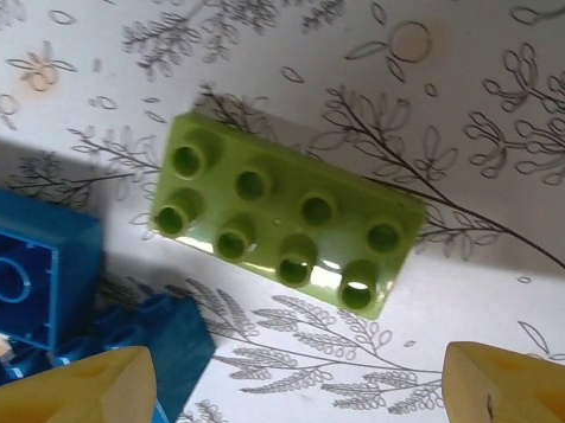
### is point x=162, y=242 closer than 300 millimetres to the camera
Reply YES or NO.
YES.

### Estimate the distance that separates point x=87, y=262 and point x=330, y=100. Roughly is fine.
78 millimetres.

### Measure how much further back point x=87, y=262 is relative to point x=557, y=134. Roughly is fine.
26 millimetres.

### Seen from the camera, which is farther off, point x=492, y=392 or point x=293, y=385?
Point x=293, y=385.

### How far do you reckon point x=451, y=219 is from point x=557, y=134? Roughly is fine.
30 millimetres.

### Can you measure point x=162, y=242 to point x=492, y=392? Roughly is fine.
92 millimetres.

